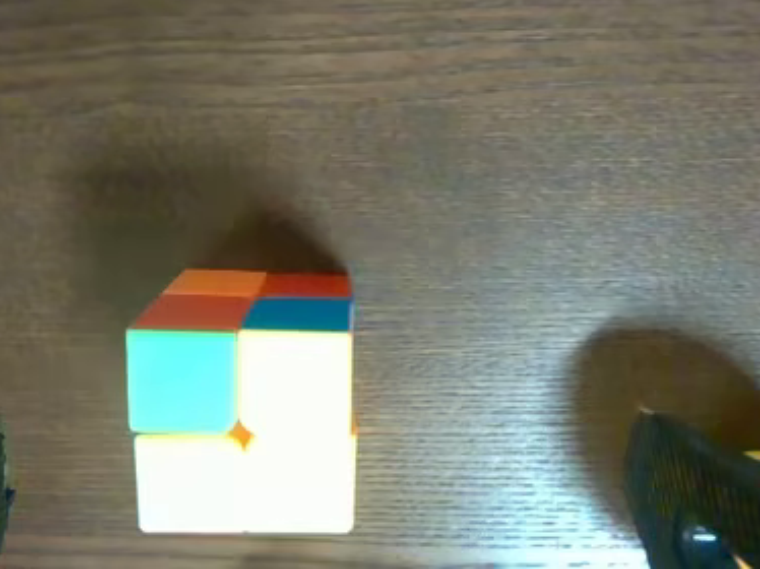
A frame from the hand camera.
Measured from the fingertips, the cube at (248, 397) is 5.4cm away.
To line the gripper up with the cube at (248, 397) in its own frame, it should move 1.7cm to the left and 2.9cm down.
